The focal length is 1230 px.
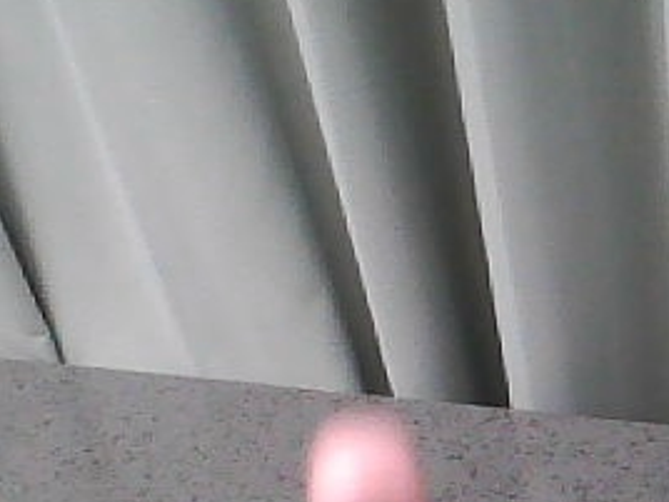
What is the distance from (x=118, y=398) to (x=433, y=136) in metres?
0.230

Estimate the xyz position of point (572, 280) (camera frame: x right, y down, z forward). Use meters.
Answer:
(0.106, 0.013, 0.547)

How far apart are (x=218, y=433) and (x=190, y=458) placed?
2.1 cm

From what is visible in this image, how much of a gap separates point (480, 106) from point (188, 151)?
0.150 m

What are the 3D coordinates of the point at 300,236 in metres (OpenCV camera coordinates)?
(-0.016, -0.007, 0.593)

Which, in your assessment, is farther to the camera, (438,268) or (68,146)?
(68,146)

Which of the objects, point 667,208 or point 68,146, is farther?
point 68,146

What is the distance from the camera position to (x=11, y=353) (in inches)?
28.87

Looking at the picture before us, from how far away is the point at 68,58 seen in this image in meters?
0.596

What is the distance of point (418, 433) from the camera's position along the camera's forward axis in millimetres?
563

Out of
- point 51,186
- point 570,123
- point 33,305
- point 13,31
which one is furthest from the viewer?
point 33,305

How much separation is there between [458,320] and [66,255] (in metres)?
0.227

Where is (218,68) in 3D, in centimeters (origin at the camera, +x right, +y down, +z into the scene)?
(-5.2, -8.2, 55.6)

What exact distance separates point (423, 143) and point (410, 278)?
6.6 centimetres

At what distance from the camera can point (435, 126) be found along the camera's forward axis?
21.81 inches

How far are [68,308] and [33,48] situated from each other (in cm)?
15.9

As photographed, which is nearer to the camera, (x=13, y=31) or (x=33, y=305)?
(x=13, y=31)

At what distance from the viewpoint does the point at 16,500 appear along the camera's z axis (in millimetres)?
584

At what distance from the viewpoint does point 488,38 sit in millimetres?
499

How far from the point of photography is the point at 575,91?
1.678ft

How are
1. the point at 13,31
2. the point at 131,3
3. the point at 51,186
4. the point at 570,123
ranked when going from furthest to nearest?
the point at 51,186
the point at 13,31
the point at 131,3
the point at 570,123

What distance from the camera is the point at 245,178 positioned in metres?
0.581

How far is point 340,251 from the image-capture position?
0.601 meters
